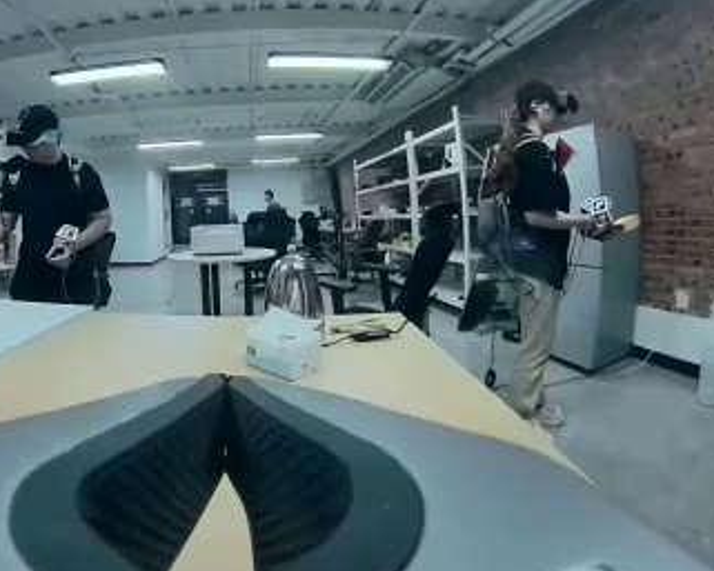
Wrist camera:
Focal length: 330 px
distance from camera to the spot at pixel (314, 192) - 5.72 m
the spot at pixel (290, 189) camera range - 5.53 m
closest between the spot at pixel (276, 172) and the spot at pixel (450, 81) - The spot at pixel (450, 81)
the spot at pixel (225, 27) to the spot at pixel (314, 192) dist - 3.70 m
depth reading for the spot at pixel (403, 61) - 3.18 m
